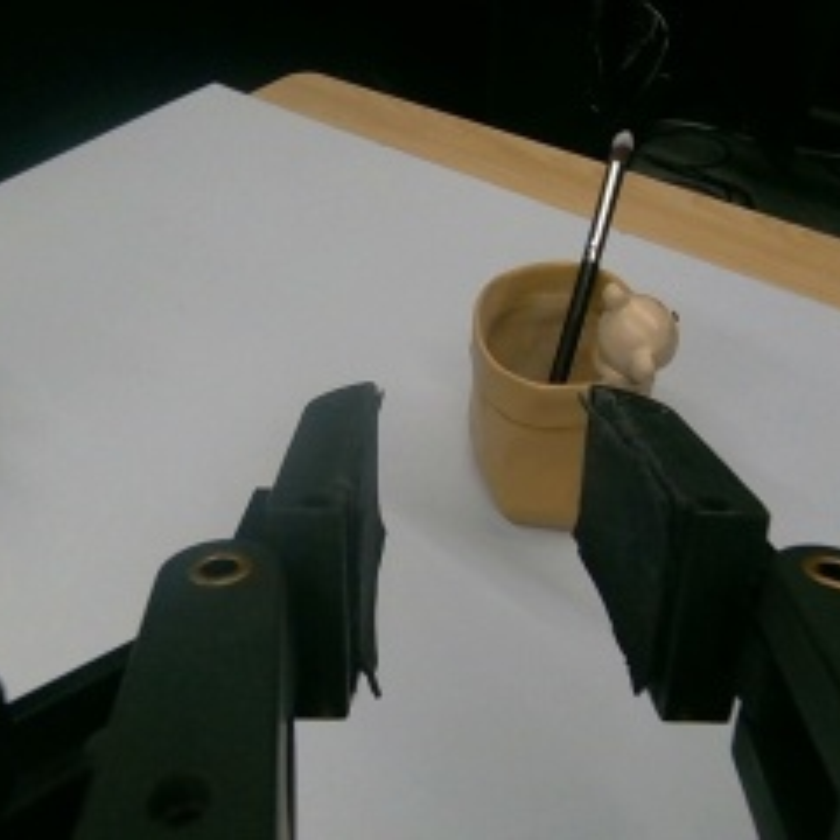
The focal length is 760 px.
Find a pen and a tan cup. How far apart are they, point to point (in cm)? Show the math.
Pen: pixel (572, 323), depth ≈ 29.8 cm
Tan cup: pixel (526, 414), depth ≈ 27.3 cm
Difference across the image ≈ 4.2 cm
Depth difference = 29.8 − 27.3 = 2.5 cm
Straight-line distance = √(difference across the image² + depth difference²) = √(4.2² + 2.5²) = 4.9 cm
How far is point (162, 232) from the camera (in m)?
0.497
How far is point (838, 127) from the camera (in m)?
1.813
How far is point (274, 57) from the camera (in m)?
0.879
